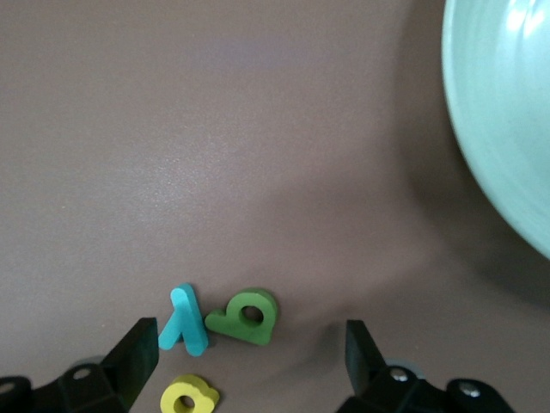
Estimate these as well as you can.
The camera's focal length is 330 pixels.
[INFO] lateral correction for the blue plate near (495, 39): right
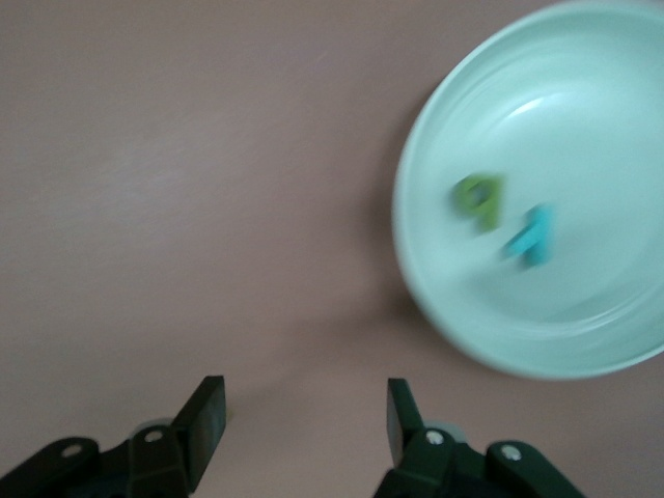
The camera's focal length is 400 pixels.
[INFO] lateral correction for the green plate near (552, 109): right
